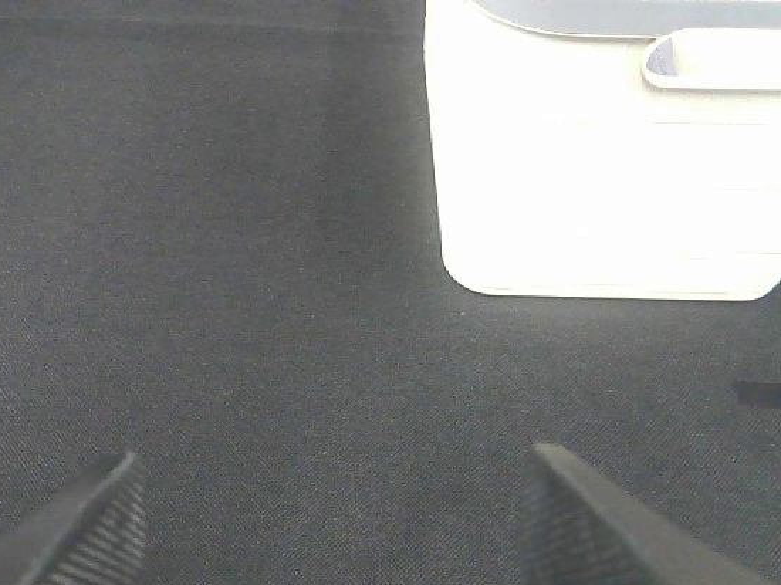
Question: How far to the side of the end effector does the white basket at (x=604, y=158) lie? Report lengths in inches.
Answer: 5.8 in to the right, roughly.

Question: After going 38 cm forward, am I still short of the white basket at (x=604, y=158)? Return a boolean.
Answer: False

